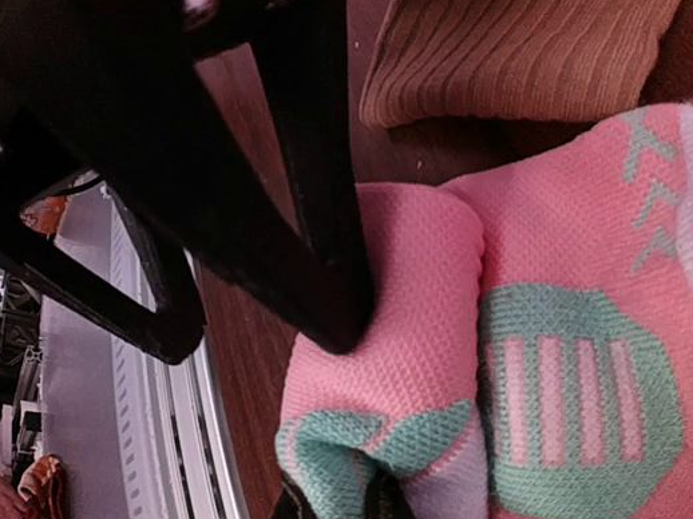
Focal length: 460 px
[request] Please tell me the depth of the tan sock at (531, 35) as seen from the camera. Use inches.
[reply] 3.6in
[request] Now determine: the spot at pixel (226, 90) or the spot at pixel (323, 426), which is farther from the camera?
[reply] the spot at pixel (226, 90)
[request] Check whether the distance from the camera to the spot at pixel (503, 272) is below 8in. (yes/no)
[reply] yes
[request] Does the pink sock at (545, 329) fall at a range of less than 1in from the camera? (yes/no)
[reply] no
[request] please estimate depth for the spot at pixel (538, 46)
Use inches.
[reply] 3.6in
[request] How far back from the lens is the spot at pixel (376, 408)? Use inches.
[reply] 2.9in
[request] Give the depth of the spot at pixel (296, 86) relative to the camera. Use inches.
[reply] 2.9in
